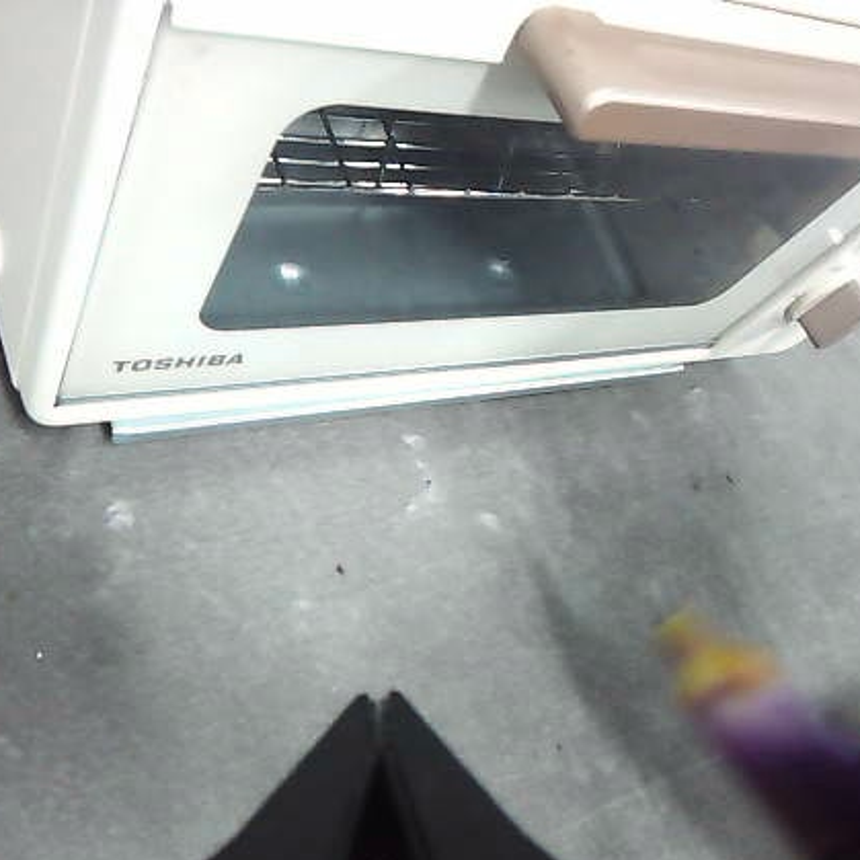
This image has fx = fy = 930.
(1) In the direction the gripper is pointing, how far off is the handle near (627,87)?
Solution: 10.2 centimeters
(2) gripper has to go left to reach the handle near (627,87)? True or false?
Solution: false
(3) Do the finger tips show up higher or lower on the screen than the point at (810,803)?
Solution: higher
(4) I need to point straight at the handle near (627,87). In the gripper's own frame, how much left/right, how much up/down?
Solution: 4.9 centimeters right and 8.2 centimeters up
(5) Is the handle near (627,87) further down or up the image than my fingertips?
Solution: up
